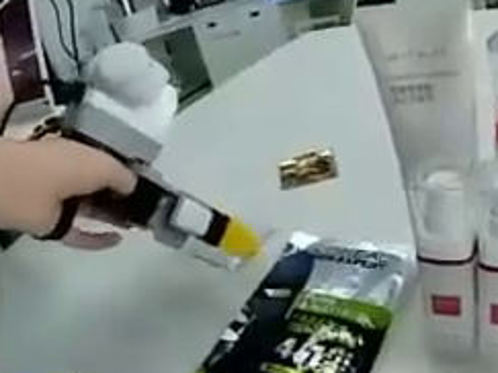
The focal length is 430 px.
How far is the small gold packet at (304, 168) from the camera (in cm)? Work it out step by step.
Actual span ≈ 6.5 cm
Edge pixels: (278, 175), (334, 162)
Apparent span = √((334 − 278)² + (175 − 162)²) = 57 px
Depth = focal length × actual span ÷ apparent span = 430 × 6.5 ÷ 57 = 49.0 cm
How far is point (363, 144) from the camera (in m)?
0.507
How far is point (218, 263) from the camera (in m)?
0.367
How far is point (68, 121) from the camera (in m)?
0.277
